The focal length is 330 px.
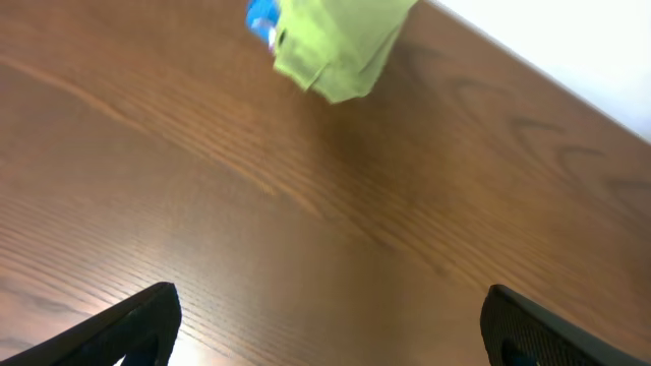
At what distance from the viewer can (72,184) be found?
33.9 centimetres

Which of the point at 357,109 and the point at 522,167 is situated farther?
the point at 522,167

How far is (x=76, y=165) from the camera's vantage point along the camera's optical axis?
1.120 ft

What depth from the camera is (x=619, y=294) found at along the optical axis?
0.506m

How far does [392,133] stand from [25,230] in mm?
417

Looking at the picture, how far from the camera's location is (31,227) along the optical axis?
1.066 feet

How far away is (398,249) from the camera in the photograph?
422 millimetres

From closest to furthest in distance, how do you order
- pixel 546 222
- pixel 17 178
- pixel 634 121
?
pixel 17 178, pixel 546 222, pixel 634 121

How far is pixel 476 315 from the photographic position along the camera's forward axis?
439 millimetres

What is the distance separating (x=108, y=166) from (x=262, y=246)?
7.33 inches

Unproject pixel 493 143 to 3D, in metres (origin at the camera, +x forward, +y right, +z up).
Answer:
(0.479, 0.242, 0.058)

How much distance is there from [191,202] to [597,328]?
599 mm

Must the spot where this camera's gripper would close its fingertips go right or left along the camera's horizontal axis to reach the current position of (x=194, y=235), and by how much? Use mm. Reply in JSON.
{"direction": "left", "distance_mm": 145}

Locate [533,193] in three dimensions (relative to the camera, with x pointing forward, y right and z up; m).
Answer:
(0.487, 0.305, -0.015)

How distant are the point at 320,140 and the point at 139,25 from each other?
246mm

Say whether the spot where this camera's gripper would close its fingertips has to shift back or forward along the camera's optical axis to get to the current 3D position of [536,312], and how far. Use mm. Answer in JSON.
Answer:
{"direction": "back", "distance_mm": 21}

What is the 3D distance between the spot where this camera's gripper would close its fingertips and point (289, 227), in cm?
29.9

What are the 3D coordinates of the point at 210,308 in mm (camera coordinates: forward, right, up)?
(358, -128, -136)

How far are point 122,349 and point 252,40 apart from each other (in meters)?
0.400

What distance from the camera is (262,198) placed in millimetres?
387

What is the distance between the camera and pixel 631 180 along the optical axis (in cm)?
54.1

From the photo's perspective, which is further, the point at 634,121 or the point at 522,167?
the point at 634,121

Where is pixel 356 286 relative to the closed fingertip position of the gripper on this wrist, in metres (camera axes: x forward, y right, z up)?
(0.307, 0.036, -0.092)

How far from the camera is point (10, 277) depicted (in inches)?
12.44

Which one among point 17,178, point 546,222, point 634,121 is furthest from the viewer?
point 634,121

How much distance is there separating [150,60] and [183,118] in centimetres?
7.6

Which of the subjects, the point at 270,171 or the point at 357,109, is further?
the point at 357,109
